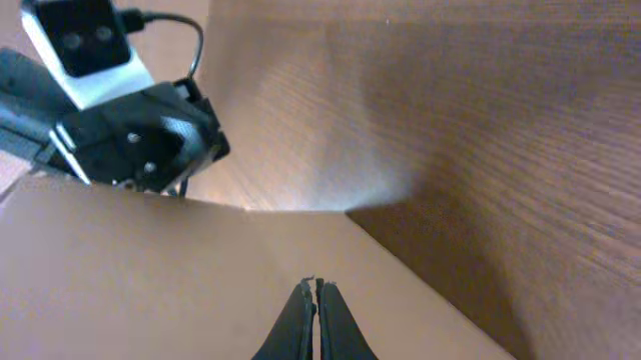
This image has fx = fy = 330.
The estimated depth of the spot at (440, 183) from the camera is 9 inches.
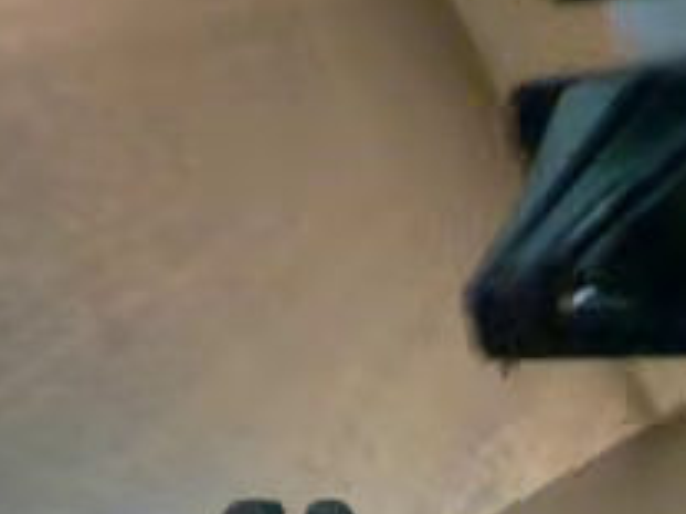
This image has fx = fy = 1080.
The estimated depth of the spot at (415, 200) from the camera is 25 inches.
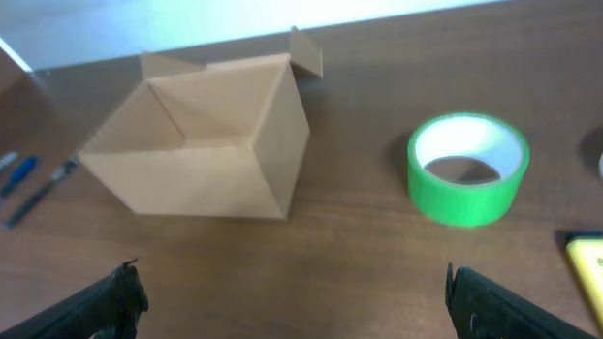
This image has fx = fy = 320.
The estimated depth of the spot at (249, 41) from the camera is 25 inches.
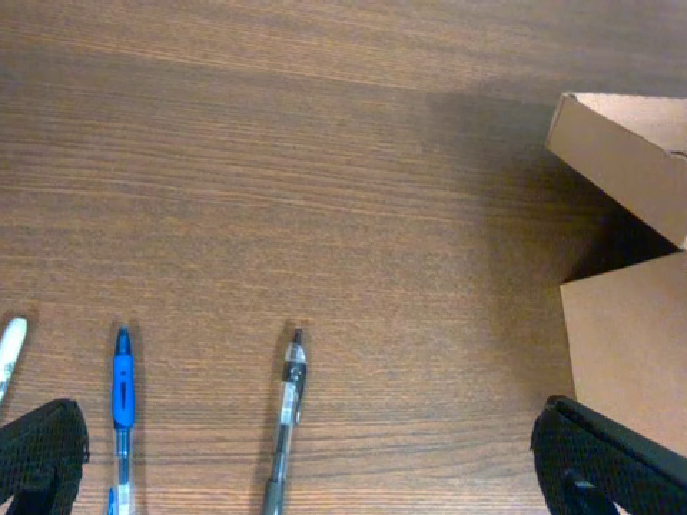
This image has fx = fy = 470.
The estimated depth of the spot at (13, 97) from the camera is 12 inches.
